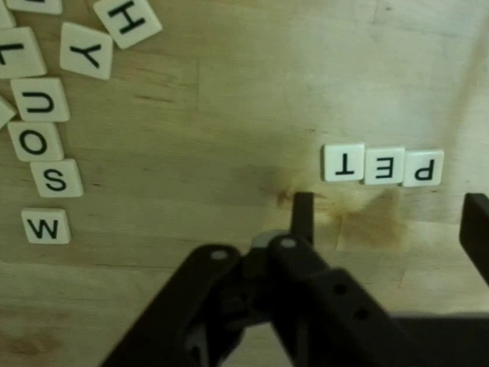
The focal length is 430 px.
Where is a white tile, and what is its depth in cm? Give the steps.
Pixel: (125, 12)
Edges: (107, 29), (149, 4)
Size in pixels = sqrt((149 - 107)^2 + (29 - 4)^2) = 49 px
Actual size: about 1.9 cm
Depth = focal length * actual size / size in pixels = 430 * 1.9 / 49 = 16.7 cm
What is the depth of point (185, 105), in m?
0.19
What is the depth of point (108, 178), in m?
0.20
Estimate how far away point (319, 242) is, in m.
0.23
